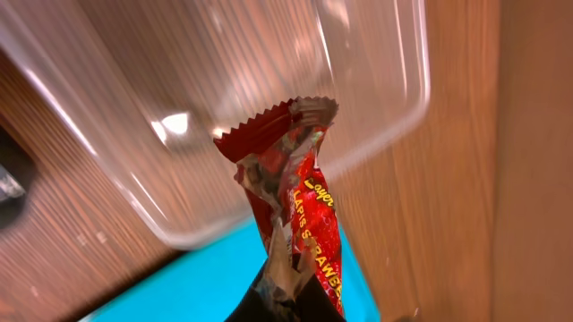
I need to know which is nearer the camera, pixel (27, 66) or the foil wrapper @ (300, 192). the foil wrapper @ (300, 192)
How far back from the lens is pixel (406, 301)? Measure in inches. approximately 17.8 in
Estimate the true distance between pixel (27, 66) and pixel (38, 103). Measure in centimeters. approximately 2.3 cm
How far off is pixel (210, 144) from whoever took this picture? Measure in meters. approximately 0.246 m
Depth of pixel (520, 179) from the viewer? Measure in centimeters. approximately 38.8 cm
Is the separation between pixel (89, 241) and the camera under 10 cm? no
